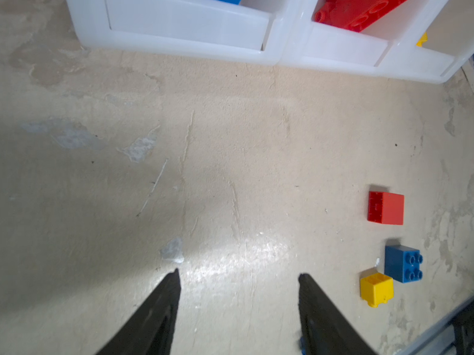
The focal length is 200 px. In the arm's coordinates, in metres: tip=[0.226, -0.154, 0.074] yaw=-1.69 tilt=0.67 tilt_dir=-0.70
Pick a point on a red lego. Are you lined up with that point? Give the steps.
Red lego: at (386, 204)
Spot straight below the gripper: (204, 250)
Error right in the image ≈ 0.191 m
Error up in the image ≈ 0.027 m
Image right, in the arm's axes = (cos(yaw), sin(yaw)) = (cos(-1.69), sin(-1.69)) = (-0.119, -0.993)
Image up, in the arm's axes = (-sin(yaw), cos(yaw)) = (0.993, -0.119)
Move = error right · image right + error up · image up = 0.191 · (-0.119, -0.993) + 0.027 · (0.993, -0.119) = (0.004, -0.193) m
New position = tip + move = (0.226, -0.154) + (0.004, -0.193) = (0.230, -0.347) m
Distance to move = √(0.004² + (-0.193)²) = 0.193 m
Lined up (within 0.02 m)? 0.193 ≥ 0.02, so no
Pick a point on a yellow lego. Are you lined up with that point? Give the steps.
Yellow lego: at (377, 292)
Spot straight below the gripper: (204, 250)
Error right in the image ≈ 0.175 m
Error up in the image ≈ -0.056 m
Image right, in the arm's axes = (cos(yaw), sin(yaw)) = (cos(-1.69), sin(-1.69)) = (-0.119, -0.993)
Image up, in the arm's axes = (-sin(yaw), cos(yaw)) = (0.993, -0.119)
Move = error right · image right + error up · image up = 0.175 · (-0.119, -0.993) + (-0.056) · (0.993, -0.119) = (-0.076, -0.167) m
New position = tip + move = (0.226, -0.154) + (-0.076, -0.167) = (0.150, -0.321) m
Distance to move = √((-0.076)² + (-0.167)²) = 0.183 m
Lined up (within 0.02 m)? 0.183 ≥ 0.02, so no
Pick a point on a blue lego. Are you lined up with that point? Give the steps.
Blue lego: at (404, 258)
Spot straight below the gripper: (204, 250)
Error right in the image ≈ 0.215 m
Error up in the image ≈ -0.029 m
Image right, in the arm's axes = (cos(yaw), sin(yaw)) = (cos(-1.69), sin(-1.69)) = (-0.119, -0.993)
Image up, in the arm's axes = (-sin(yaw), cos(yaw)) = (0.993, -0.119)
Move = error right · image right + error up · image up = 0.215 · (-0.119, -0.993) + (-0.029) · (0.993, -0.119) = (-0.054, -0.210) m
New position = tip + move = (0.226, -0.154) + (-0.054, -0.210) = (0.172, -0.364) m
Distance to move = √((-0.054)² + (-0.210)²) = 0.217 m
Lined up (within 0.02 m)? 0.217 ≥ 0.02, so no
